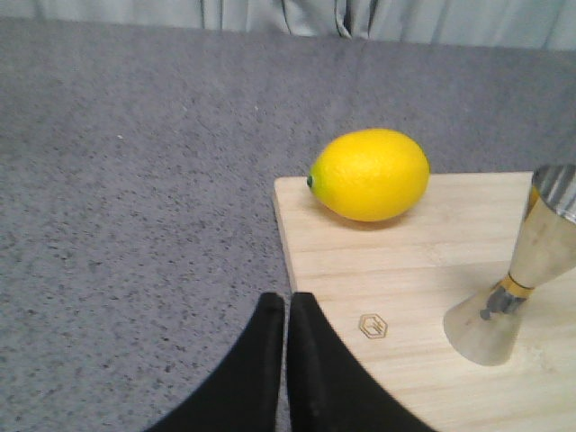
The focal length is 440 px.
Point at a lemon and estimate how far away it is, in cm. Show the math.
Position in the image: (369, 175)
Edge pixels: (329, 143), (412, 205)
Apparent size = sqrt((412 - 329)^2 + (205 - 143)^2) = 104 px
Actual size ≈ 7.2 cm
Distance = focal length * actual size / apparent size = 440 * 7.2 / 104 = 30.5 cm
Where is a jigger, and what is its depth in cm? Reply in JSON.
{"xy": [482, 324], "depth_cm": 25.1}
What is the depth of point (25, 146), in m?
0.374
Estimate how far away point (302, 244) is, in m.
0.307
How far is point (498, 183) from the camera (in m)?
0.391
